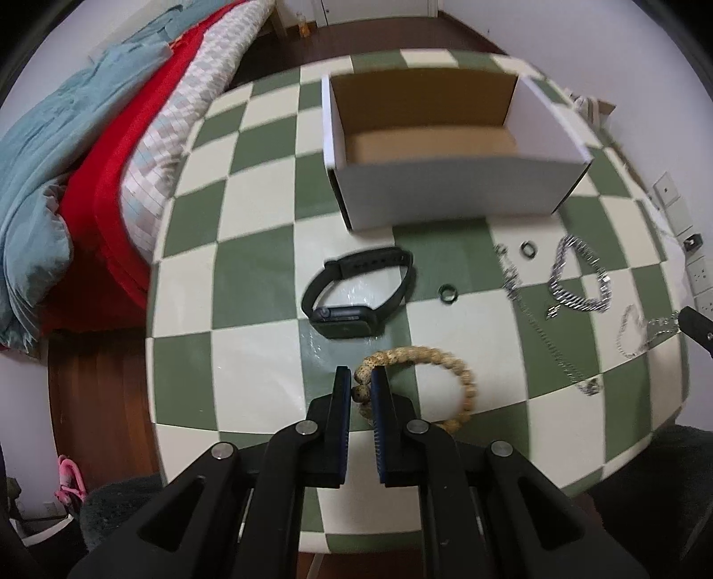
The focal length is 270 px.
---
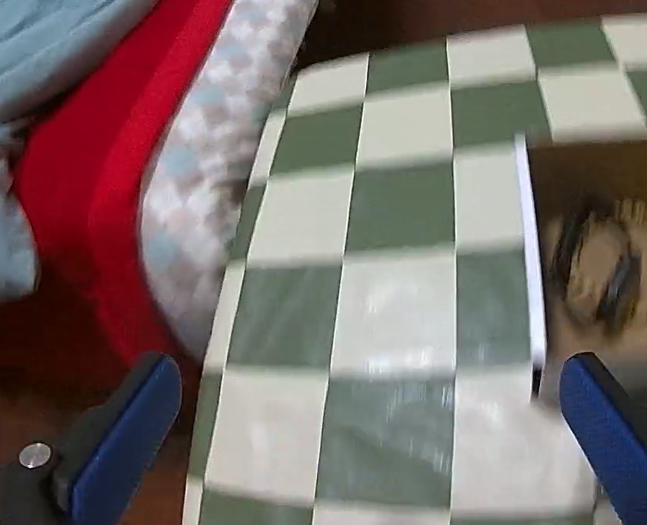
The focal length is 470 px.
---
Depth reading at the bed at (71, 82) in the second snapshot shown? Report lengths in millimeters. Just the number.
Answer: 535
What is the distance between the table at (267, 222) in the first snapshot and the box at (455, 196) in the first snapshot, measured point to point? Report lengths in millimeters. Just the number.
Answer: 150
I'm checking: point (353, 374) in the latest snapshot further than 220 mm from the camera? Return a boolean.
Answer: True
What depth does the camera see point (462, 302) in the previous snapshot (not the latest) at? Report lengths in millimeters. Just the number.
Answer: 178
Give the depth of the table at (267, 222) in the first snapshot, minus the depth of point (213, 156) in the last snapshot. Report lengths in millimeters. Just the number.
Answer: -221
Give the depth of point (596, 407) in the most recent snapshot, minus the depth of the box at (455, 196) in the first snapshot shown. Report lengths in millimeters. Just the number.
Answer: -81
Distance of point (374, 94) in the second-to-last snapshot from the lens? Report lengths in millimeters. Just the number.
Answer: 188
